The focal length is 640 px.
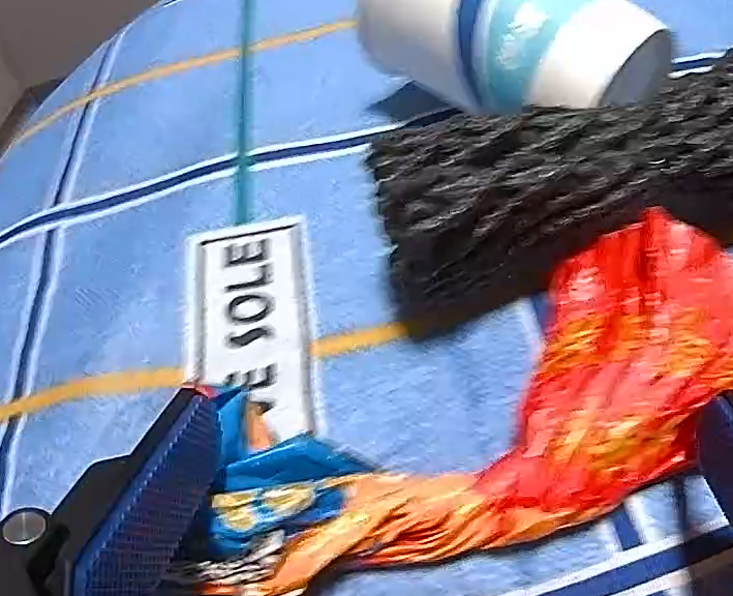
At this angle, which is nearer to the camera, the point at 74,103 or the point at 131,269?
the point at 131,269

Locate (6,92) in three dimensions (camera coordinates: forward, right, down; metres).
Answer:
(1.492, -1.009, -0.520)

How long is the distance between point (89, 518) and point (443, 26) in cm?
15.5

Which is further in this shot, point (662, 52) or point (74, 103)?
point (74, 103)

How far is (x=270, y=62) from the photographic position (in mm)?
255

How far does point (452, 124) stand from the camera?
14.1cm

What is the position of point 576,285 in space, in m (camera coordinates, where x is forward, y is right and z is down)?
(0.139, 0.047, -0.002)

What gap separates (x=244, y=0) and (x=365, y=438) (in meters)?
0.242

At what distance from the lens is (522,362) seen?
0.497 feet

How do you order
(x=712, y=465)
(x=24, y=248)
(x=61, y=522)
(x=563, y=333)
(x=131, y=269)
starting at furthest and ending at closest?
(x=24, y=248), (x=131, y=269), (x=563, y=333), (x=712, y=465), (x=61, y=522)

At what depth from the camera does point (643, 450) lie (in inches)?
4.45

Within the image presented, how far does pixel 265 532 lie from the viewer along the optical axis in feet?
0.387

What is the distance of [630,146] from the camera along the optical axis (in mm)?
137

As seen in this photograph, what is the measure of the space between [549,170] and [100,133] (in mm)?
196

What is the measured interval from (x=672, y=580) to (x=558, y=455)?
0.039m

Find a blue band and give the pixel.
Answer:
(509, 21)

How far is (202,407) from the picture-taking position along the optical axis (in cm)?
11.5

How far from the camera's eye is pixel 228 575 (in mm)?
116
